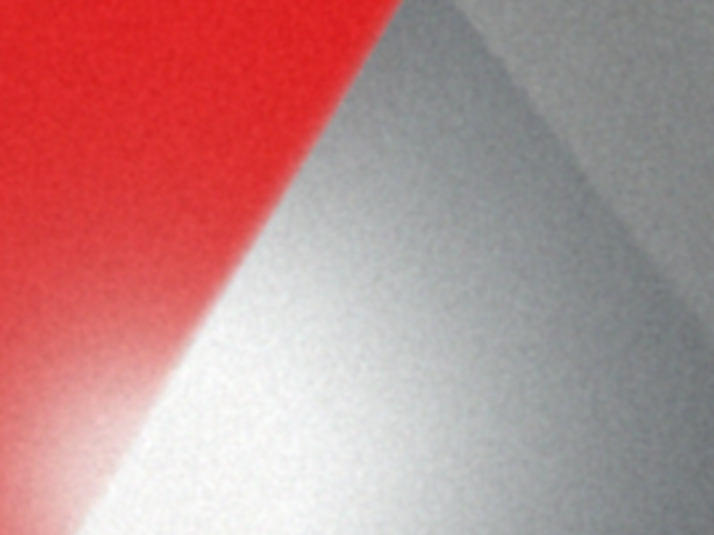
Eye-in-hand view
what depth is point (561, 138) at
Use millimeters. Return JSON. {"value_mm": 158}
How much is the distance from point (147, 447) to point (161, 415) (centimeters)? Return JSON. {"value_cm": 0.4}
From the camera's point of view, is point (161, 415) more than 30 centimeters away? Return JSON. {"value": false}
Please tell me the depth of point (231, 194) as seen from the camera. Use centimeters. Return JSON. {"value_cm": 6.9}
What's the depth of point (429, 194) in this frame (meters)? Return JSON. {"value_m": 0.155}
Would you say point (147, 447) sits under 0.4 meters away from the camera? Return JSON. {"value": true}
